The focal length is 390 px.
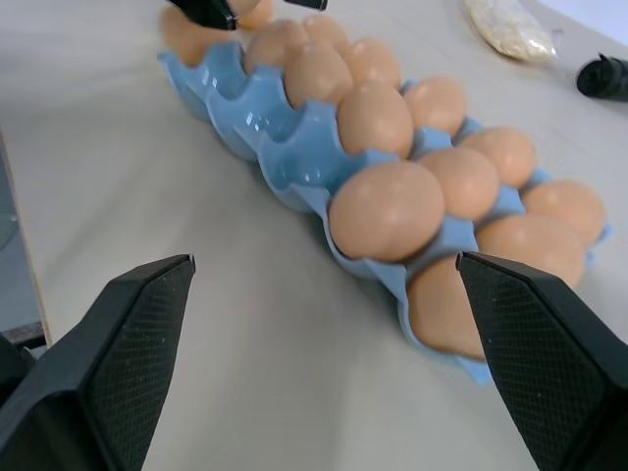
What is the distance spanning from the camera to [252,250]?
0.647ft

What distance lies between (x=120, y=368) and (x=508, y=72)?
1.574ft

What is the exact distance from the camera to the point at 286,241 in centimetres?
20.6

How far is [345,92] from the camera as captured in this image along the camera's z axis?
20.8cm

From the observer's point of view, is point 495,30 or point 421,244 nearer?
point 421,244

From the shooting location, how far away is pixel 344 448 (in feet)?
0.471

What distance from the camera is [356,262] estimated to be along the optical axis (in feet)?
0.560

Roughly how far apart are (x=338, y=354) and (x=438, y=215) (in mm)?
73

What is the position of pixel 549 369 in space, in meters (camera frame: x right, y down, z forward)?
(0.041, 0.023, 0.066)

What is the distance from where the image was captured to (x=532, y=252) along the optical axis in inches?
6.73

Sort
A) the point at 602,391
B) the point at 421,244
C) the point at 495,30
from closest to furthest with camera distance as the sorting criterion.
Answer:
the point at 602,391, the point at 421,244, the point at 495,30

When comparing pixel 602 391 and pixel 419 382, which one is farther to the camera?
pixel 419 382

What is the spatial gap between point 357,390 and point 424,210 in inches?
3.10

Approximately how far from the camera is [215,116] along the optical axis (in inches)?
8.32

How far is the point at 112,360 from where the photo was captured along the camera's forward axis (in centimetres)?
6.0

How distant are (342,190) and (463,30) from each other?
16.66 inches

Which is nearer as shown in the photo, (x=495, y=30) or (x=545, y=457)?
(x=545, y=457)

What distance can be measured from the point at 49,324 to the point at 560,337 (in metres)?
0.169

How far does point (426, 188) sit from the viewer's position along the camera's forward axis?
0.162 m

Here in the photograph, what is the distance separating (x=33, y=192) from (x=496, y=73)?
430 mm

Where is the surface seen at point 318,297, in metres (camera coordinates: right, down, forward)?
(0.005, 0.030, 0.185)

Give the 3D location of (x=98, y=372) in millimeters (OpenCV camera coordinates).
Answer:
(-31, 20, 57)

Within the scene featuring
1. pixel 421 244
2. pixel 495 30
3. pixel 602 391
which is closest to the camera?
pixel 602 391
